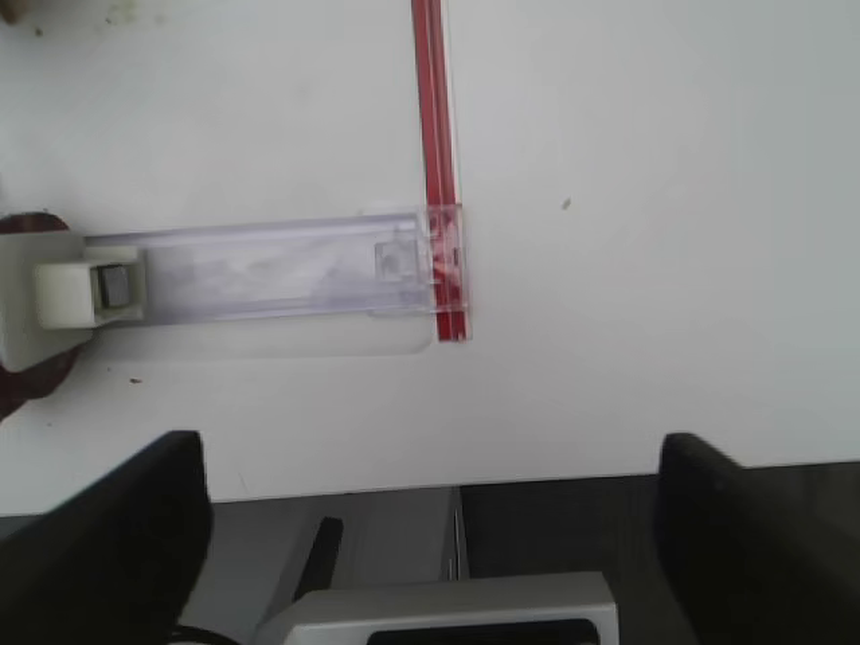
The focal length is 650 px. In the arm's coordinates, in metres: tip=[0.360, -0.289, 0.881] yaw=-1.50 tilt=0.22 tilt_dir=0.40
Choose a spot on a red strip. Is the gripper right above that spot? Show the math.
Red strip: pixel (449, 292)
Spot straight below the gripper: (454, 336)
Offset right in the picture ≈ -0.003 m
Offset up in the picture ≈ 0.016 m
Picture right, in the arm's axes = (cos(yaw), sin(yaw)) = (cos(-1.50), sin(-1.50)) = (0.071, -0.997)
Picture up, in the arm's axes = (-sin(yaw), cos(yaw)) = (0.997, 0.071)
Move = offset right × picture right + offset up × picture up = -0.003 × (0.071, -0.997) + 0.016 × (0.997, 0.071) = (0.016, 0.004) m
Target = tip + move = (0.360, -0.289) + (0.016, 0.004) = (0.376, -0.285) m
Length of the move = √(0.016² + 0.004²) = 0.016 m
Lined up (within 0.02 m)? 0.016 < 0.02, so yes
